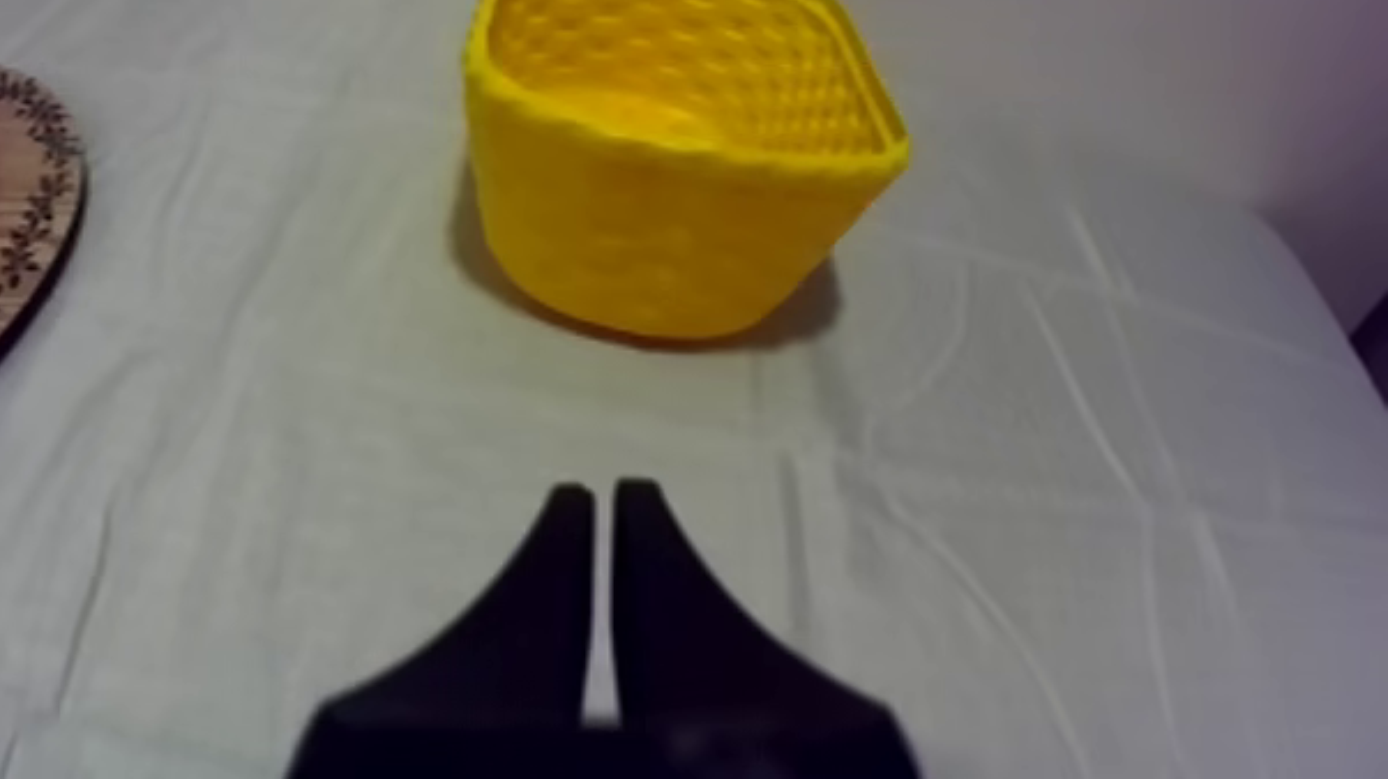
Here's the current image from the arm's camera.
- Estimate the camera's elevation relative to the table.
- 10.3 in
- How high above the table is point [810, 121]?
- 2.0 in
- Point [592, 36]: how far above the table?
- 1.5 in
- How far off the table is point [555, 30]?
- 1.6 in
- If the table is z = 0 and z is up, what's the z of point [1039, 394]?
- 0.0 in
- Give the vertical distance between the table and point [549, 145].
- 3.6 in
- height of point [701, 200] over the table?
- 3.4 in
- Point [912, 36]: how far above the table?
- 1.3 in
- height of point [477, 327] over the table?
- 0.0 in
